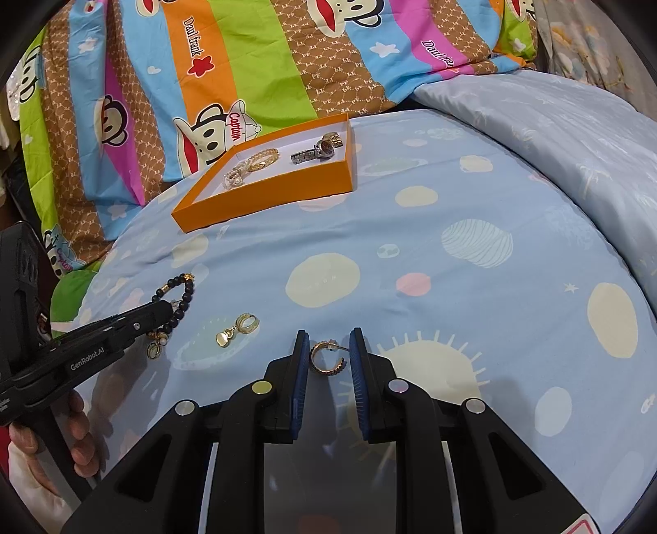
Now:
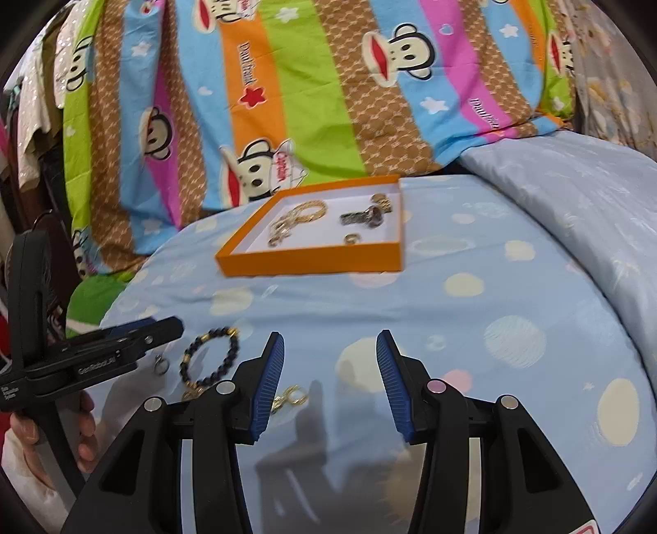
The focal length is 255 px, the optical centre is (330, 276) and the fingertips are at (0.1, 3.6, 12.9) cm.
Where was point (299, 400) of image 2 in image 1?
[250, 327]
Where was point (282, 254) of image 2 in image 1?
[232, 194]
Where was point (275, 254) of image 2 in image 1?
[226, 195]
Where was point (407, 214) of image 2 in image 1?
[358, 146]
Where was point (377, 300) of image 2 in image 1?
[326, 220]
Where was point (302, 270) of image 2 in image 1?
[253, 208]
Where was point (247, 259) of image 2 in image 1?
[201, 207]
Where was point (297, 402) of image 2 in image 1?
[248, 330]
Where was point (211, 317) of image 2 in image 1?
[171, 270]
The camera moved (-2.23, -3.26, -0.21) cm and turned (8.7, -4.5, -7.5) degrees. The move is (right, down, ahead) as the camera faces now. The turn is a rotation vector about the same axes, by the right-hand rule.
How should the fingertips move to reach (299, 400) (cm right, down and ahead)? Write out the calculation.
Same point in image 1: (250, 327)
Lens distortion: too large to triangulate
Depth ≈ 15.0 cm
Right of the camera ≈ -2.0 cm
Down from the camera ≈ 8.0 cm
Offset = (right, down, depth) - fingertips = (-2.0, 8.0, 15.0) - (0.1, 3.6, 12.9) = (-2.1, 4.4, 2.1) cm
If I closed now, would that point be between the fingertips? no
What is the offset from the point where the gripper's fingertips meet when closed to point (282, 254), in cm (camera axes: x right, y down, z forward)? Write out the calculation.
Same point in image 1: (232, 194)
Lens distortion: too large to triangulate
Depth ≈ 24.6 cm
Right of the camera = (x - centre x) * depth / focal length = (282 - 330) * 24.6 / 255 = -4.6 cm
Down from the camera = (y - centre y) * depth / focal length = (254 - 276) * 24.6 / 255 = -2.1 cm
Offset = (right, down, depth) - fingertips = (-4.6, -2.1, 24.6) - (0.1, 3.6, 12.9) = (-4.7, -5.7, 11.7) cm
If I closed now, would that point be between the fingertips? no
